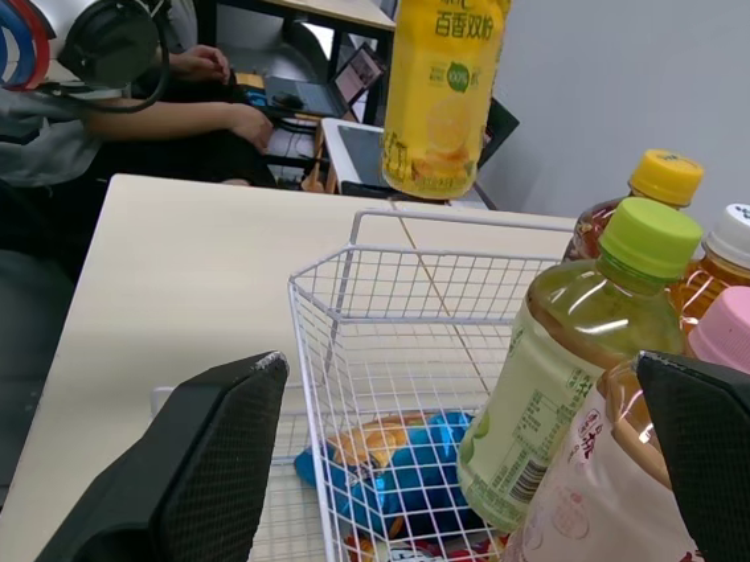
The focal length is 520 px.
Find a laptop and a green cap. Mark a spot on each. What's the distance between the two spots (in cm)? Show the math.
Laptop: at (324, 99), depth: about 158.5 cm
Green cap: at (651, 237), depth: about 16.9 cm
Offset across the image: about 76.8 cm
Depth offset = 158.5 - 16.9 = 141.6 cm
Distance = sqrt(offset across the image^2 + depth offset^2) = sqrt(76.8^2 + 141.6^2) = 161.1 cm
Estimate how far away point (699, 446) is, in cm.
8.2
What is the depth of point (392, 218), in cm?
73.2
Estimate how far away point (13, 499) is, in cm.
32.0
